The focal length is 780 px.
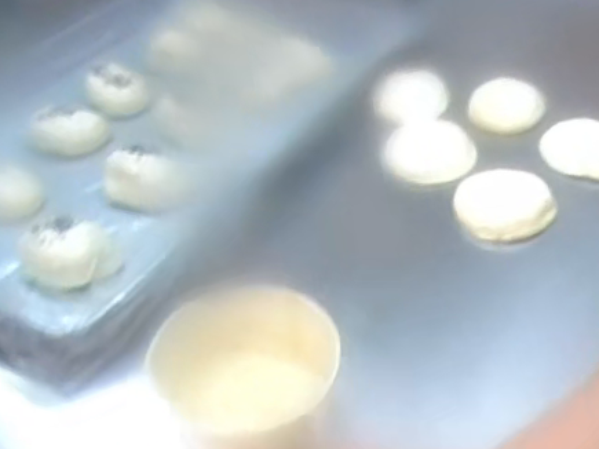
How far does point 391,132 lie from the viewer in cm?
80.3

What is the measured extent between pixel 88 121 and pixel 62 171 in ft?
0.222

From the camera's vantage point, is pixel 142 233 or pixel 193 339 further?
pixel 142 233

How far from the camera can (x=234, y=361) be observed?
561 mm

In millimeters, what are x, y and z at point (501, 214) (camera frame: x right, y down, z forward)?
(184, -9, 702)

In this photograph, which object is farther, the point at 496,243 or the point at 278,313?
the point at 496,243

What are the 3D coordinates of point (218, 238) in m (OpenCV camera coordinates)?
(-0.070, 0.013, 0.678)

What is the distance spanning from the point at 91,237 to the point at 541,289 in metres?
0.393

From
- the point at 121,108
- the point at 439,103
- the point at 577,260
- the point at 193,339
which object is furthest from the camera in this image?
the point at 121,108

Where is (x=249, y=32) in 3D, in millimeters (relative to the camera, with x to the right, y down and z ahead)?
(-69, -266, 1085)

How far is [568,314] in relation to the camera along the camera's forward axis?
663 mm

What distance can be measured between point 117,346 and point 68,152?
0.310 metres

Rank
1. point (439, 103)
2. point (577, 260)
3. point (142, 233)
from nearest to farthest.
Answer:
point (577, 260), point (142, 233), point (439, 103)

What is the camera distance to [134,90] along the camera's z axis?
0.938 m

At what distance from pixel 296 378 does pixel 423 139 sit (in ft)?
1.120

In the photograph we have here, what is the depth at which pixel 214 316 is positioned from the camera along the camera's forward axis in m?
0.559

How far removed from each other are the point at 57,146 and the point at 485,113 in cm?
46.1

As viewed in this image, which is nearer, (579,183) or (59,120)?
(579,183)

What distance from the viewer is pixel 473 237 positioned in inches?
27.50

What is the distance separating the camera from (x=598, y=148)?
760 mm

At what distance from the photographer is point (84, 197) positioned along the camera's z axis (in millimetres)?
806

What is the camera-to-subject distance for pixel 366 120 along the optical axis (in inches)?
31.59

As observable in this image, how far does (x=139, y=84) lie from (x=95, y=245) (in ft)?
1.077
